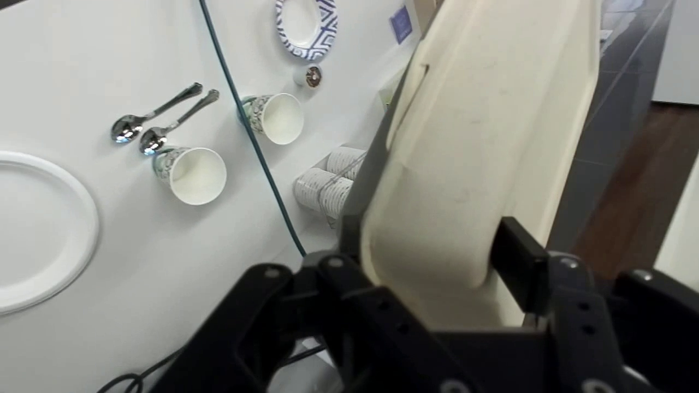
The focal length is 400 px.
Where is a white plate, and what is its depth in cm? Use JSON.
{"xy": [49, 228], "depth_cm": 58.0}
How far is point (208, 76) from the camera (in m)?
0.692
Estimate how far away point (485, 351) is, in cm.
8.9
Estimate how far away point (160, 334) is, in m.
0.752
